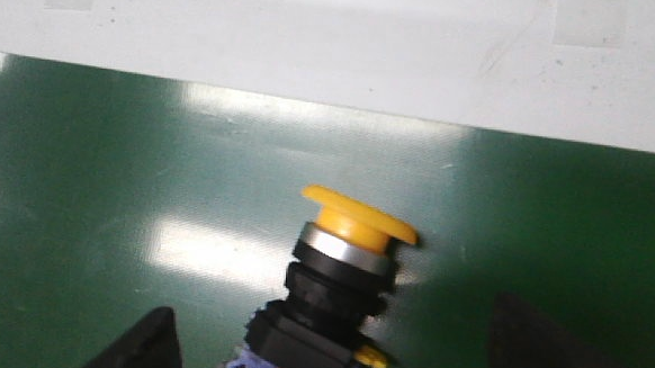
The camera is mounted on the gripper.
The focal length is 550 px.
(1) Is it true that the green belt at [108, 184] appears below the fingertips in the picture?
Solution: no
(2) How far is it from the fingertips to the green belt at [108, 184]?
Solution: 13.1cm
